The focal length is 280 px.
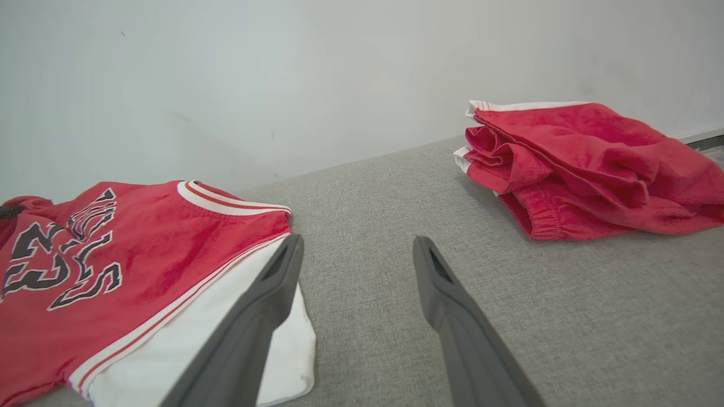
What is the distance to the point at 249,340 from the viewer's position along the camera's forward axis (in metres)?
0.07

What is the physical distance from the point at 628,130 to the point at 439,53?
0.43 metres

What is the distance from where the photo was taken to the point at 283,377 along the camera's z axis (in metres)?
0.14

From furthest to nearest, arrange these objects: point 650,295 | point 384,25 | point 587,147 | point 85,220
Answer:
point 384,25
point 85,220
point 587,147
point 650,295

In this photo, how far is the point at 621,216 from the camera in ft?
0.53

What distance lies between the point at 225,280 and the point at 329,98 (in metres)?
0.49

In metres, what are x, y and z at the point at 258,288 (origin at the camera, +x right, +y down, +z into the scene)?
(-0.031, 0.025, 0.081)

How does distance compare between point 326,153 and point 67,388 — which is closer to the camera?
point 67,388

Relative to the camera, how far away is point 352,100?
23.88 inches

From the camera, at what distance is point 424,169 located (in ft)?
1.03

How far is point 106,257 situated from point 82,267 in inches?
1.60

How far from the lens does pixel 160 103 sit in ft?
1.86

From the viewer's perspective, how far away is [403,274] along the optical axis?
0.19m

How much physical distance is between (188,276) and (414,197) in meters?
0.20

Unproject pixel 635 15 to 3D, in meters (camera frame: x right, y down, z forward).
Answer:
(0.574, -0.398, 0.579)

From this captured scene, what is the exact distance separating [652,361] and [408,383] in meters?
0.12

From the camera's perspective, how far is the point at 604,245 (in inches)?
7.05

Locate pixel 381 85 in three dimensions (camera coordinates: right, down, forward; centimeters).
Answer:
(3.9, -24.5, 59.9)

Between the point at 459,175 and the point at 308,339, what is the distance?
0.21 meters

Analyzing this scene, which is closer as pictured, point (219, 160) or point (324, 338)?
point (324, 338)

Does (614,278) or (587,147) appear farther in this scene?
(587,147)

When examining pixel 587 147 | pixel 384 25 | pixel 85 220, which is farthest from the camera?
pixel 384 25

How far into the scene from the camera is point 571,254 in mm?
178
